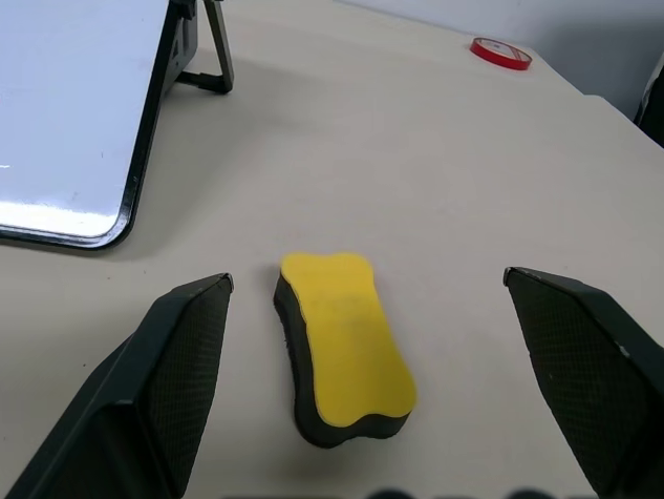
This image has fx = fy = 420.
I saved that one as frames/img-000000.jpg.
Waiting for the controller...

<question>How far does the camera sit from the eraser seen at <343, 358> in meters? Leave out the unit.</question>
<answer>0.127</answer>
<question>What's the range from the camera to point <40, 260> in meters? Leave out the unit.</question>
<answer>0.145</answer>
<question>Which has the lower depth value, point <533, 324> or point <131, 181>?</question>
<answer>point <533, 324></answer>
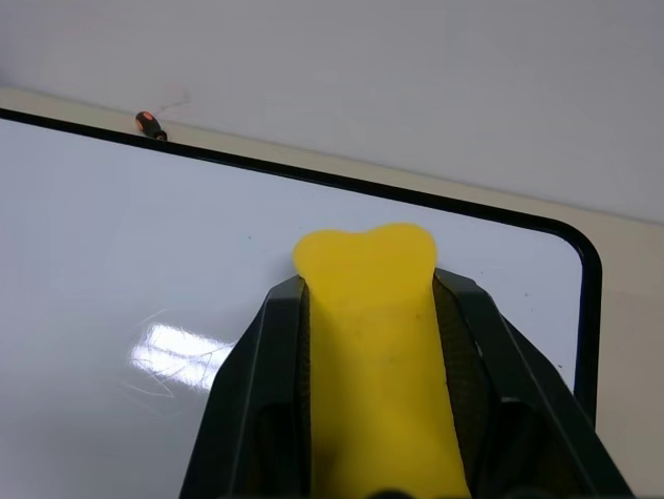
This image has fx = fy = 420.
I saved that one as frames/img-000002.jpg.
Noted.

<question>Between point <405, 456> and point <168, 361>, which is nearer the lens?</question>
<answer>point <405, 456></answer>
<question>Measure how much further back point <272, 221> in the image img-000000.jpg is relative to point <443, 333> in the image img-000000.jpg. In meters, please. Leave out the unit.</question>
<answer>0.030</answer>
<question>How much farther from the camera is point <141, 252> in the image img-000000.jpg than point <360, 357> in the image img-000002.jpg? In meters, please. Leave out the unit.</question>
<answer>0.070</answer>
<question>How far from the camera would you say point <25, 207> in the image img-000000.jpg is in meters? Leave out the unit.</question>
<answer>0.146</answer>
